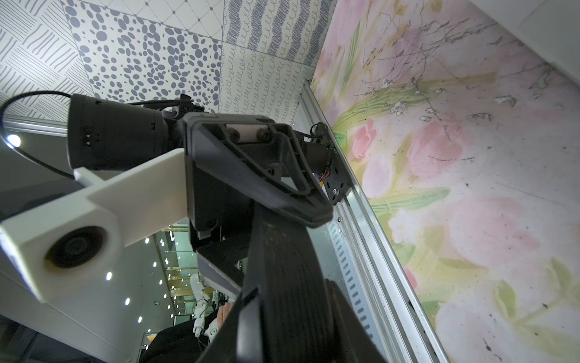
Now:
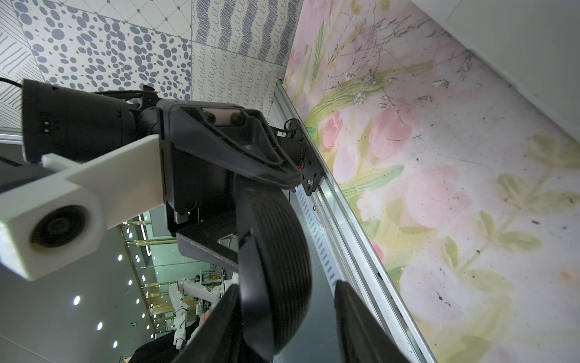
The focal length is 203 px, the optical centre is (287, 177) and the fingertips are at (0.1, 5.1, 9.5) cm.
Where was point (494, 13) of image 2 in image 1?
out of view
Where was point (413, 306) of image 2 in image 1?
[452, 349]
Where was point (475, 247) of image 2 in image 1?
[541, 299]
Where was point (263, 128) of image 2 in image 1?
[291, 146]
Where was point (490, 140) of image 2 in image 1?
[571, 175]
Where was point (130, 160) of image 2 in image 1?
[153, 176]
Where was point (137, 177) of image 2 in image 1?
[159, 193]
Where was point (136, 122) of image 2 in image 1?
[169, 131]
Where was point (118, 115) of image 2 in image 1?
[152, 127]
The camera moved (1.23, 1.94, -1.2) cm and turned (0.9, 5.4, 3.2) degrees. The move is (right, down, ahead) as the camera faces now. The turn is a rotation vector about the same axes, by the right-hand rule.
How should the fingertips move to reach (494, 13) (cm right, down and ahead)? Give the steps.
In image 1: out of view, so can't triangulate
Estimated depth ≈ 16.3 cm
Right of the camera ≈ 16.7 cm
Down from the camera ≈ -12.3 cm
From the fingertips = (right, down, depth) - fingertips = (16.7, -12.3, 16.3) - (0.1, 5.1, 9.5) = (16.6, -17.4, 6.8) cm
Is that point where the fingertips would close? no
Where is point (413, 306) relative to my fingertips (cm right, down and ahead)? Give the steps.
In image 1: (452, 349)
Lens distortion: small, but non-square pixels can throw off triangulation
Estimated depth ≈ 22.6 cm
Right of the camera ≈ 14.1 cm
Down from the camera ≈ 13.4 cm
From the fingertips = (right, down, depth) - fingertips = (14.1, 13.4, 22.6) - (0.1, 5.1, 9.5) = (14.0, 8.3, 13.1) cm
Is that point where the fingertips would close? no
